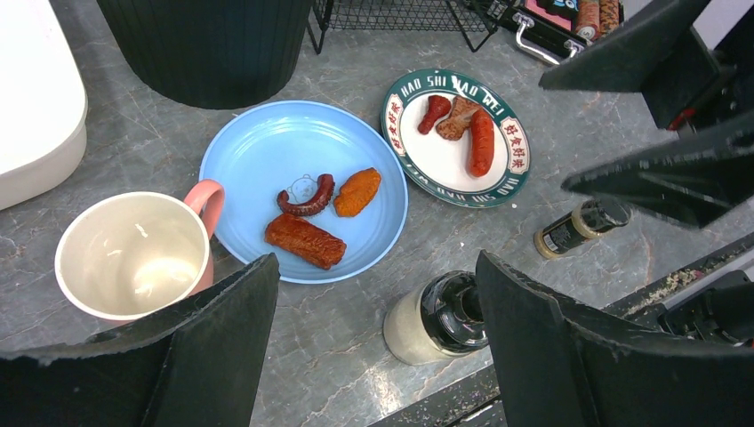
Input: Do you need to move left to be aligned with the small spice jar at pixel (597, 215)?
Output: No.
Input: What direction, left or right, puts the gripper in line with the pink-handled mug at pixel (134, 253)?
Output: Left.
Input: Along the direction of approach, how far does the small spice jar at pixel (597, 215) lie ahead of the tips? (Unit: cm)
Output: 15.7 centimetres.
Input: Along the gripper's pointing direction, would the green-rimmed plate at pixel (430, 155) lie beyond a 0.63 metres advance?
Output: No.
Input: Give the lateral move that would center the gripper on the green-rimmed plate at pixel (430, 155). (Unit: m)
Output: Right 0.060 metres.
